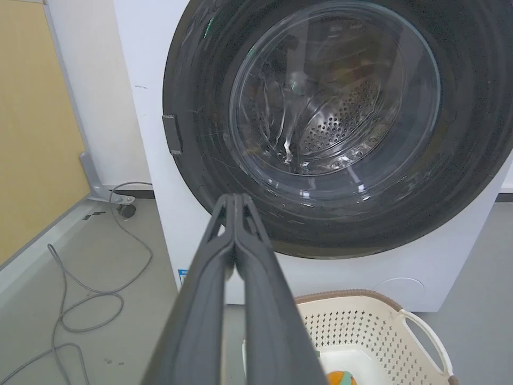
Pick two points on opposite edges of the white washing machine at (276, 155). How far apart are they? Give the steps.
Actual size: about 54.6 cm
Endpoints: (146, 155), (512, 155)
Apparent size = 512 - 146 = 366 px
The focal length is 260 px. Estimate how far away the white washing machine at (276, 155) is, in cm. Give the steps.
Depth = focal length * actual size / apparent size = 260 * 54.6 / 366 = 38.8 cm
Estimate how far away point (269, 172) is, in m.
0.48
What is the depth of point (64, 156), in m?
0.94
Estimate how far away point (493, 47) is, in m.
0.29
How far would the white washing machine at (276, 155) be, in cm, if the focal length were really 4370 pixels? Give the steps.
Depth = focal length * actual size / apparent size = 4370 * 54.6 / 366 = 651.9 cm
